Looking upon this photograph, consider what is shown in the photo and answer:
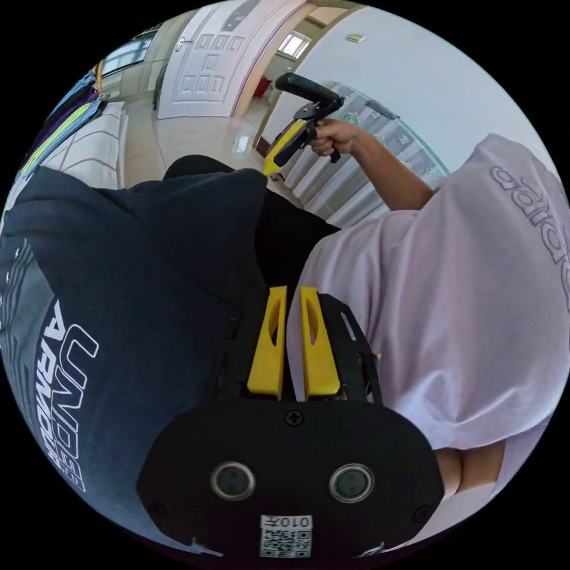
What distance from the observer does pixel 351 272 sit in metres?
0.190

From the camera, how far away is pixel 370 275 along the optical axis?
177mm

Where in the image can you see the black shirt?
(148,285)

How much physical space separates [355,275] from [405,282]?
58mm

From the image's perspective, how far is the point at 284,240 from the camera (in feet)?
1.006

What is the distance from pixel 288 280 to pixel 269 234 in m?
0.096

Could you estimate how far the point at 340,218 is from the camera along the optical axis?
3.221ft

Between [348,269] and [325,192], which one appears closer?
[348,269]

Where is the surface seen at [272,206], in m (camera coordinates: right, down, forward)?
(-0.030, -0.177, 0.324)

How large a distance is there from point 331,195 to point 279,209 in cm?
83.1

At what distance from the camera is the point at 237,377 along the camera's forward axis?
65 mm

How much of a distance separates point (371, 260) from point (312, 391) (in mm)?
168

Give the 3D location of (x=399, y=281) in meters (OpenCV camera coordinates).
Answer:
(0.118, -0.009, 0.152)

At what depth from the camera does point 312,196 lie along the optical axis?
1050 mm

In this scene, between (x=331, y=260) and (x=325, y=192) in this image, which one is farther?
(x=325, y=192)

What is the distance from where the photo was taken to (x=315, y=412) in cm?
4.8

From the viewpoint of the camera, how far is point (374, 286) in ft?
0.562

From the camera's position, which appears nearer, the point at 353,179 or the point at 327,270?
the point at 327,270
